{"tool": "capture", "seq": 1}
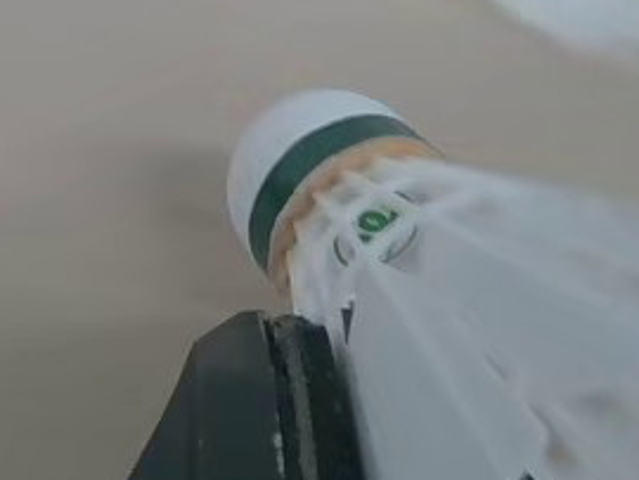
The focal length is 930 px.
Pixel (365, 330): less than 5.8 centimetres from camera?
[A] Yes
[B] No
B
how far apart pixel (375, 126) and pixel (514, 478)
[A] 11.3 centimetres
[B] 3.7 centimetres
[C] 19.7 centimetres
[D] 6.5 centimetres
D
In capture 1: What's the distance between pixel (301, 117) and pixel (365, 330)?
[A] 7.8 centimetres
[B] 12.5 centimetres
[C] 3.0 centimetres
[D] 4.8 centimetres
D
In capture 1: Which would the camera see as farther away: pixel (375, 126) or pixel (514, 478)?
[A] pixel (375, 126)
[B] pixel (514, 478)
A
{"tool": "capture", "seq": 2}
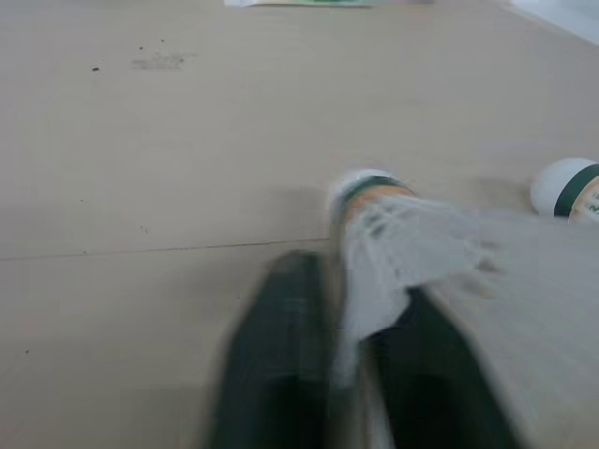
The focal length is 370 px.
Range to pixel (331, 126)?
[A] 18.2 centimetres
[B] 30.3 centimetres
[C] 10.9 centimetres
A
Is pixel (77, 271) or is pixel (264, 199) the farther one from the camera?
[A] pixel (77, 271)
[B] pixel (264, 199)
B
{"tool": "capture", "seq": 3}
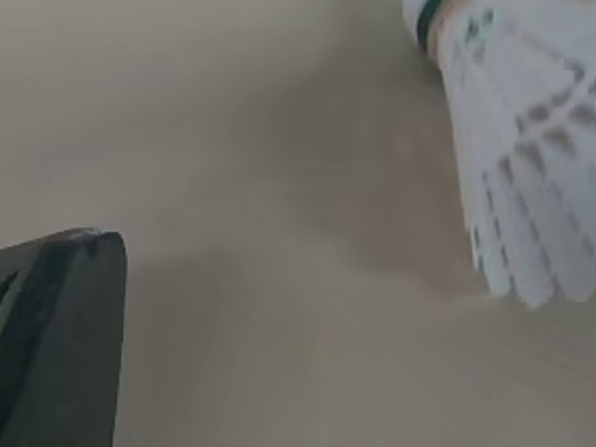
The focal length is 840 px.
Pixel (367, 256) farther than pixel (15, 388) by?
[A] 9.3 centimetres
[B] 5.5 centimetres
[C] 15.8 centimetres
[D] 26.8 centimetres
A
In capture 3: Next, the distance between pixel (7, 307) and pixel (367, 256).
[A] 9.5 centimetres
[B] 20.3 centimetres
A
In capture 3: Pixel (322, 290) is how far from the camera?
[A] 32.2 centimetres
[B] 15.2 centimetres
B
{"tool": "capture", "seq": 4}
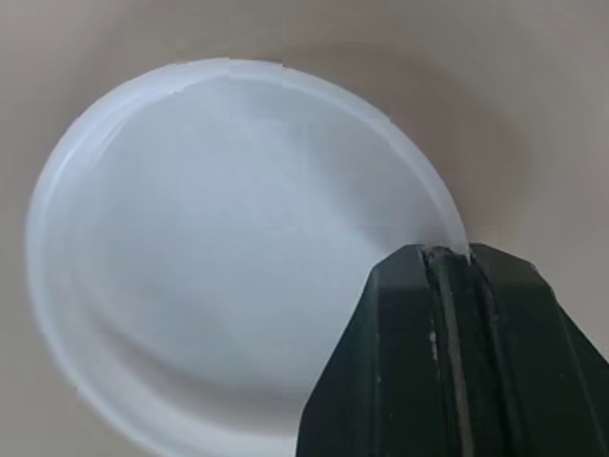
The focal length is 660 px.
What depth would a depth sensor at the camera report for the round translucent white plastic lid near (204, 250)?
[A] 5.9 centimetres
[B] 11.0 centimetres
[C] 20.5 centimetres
B
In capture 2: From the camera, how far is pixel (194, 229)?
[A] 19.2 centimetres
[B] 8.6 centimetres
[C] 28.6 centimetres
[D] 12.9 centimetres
D
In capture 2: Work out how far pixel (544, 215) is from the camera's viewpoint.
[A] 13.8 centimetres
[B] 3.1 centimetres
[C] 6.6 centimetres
A
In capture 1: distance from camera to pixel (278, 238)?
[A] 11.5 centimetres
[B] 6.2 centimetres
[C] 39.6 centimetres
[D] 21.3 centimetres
A
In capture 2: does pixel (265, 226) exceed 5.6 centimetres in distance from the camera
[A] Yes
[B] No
A
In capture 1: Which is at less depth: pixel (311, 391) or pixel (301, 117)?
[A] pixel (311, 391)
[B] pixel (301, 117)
A
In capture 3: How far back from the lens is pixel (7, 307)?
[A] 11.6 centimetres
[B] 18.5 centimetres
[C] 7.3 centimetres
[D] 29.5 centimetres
C
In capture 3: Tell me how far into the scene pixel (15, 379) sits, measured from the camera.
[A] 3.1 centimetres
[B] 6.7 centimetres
B
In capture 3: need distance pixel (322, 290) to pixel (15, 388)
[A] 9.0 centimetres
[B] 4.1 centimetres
A
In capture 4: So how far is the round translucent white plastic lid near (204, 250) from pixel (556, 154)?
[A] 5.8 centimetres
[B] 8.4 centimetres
A
